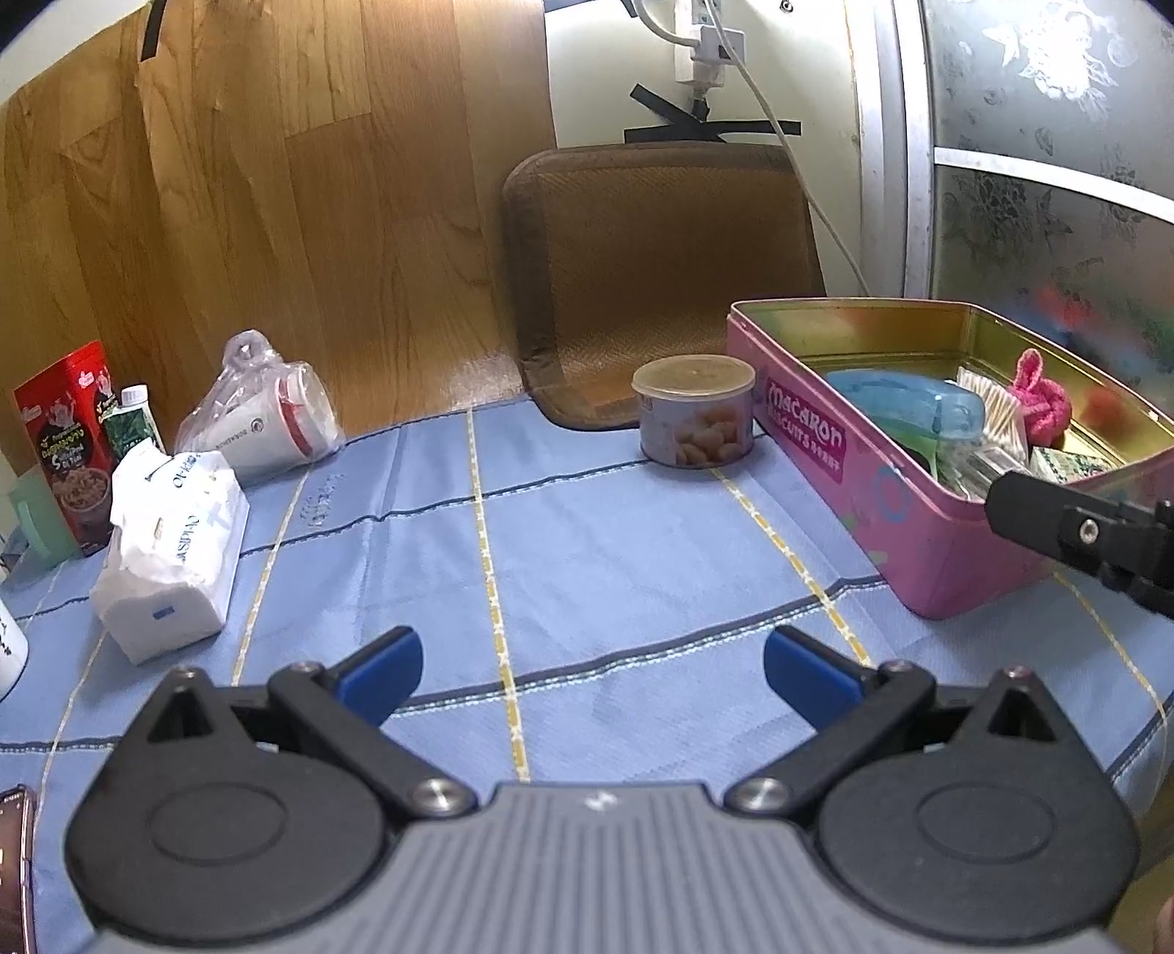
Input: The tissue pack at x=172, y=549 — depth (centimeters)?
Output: 25.1 cm
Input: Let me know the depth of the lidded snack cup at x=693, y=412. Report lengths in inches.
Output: 13.3 in
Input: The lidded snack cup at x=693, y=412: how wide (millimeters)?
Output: 74 mm
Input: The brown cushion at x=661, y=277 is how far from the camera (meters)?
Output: 0.521 m
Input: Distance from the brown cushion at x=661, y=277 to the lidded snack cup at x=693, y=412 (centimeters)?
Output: 25.1 cm
